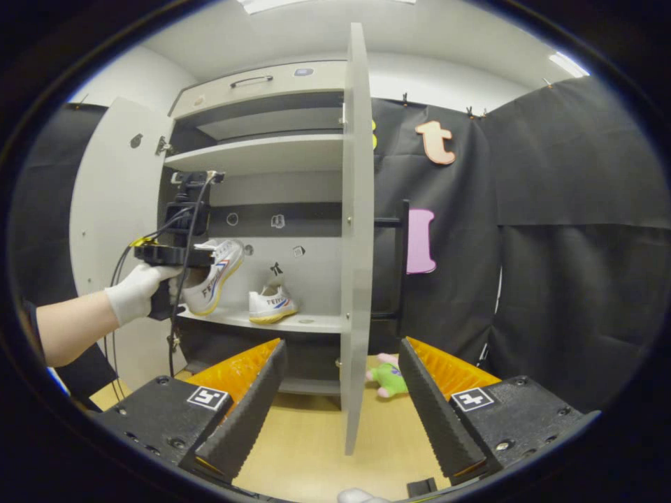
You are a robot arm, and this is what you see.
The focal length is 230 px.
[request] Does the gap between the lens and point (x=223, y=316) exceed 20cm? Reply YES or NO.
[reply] YES
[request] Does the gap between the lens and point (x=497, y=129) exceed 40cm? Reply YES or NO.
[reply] YES
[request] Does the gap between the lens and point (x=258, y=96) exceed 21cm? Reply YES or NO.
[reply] YES
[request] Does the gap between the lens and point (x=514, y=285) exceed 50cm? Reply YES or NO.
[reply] YES
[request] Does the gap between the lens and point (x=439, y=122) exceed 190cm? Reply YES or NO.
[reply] NO
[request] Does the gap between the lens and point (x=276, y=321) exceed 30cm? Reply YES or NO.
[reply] YES
